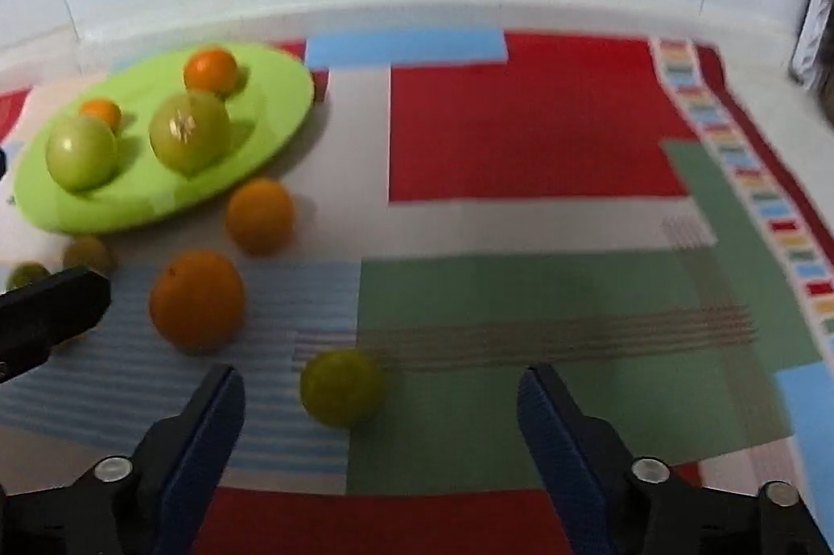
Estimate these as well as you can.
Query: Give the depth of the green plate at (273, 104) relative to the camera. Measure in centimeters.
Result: It's 31.3 centimeters away.
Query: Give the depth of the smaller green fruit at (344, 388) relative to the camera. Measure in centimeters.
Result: It's 16.3 centimeters away.
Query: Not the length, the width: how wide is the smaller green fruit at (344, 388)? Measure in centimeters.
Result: 3.0 centimeters wide.
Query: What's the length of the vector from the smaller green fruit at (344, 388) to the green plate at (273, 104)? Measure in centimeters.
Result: Approximately 21.2 centimeters.
